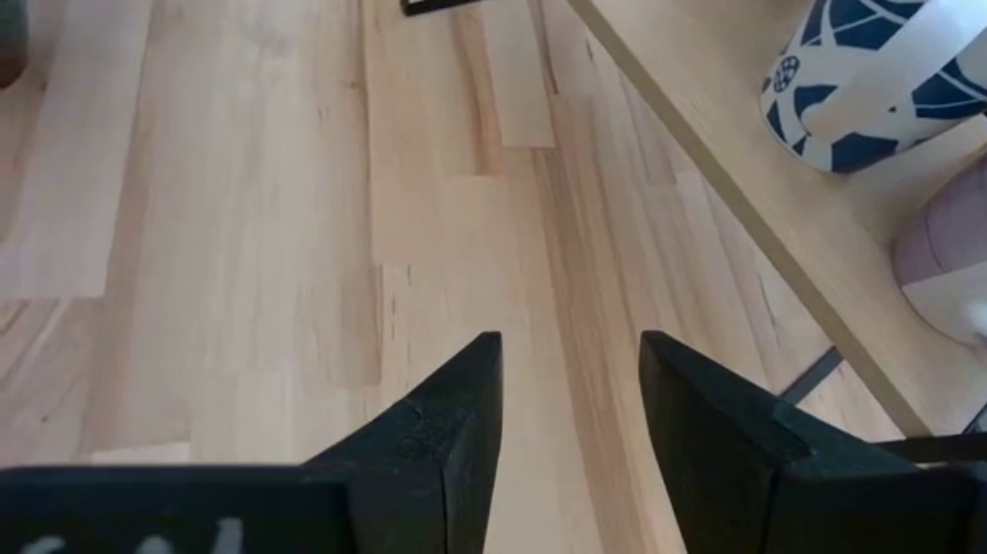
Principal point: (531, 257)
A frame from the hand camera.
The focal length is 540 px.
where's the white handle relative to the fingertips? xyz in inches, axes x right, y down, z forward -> (4.7, -3.6, 1.9)
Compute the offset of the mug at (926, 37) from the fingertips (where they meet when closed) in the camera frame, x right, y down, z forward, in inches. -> (4.4, -3.4, 2.1)
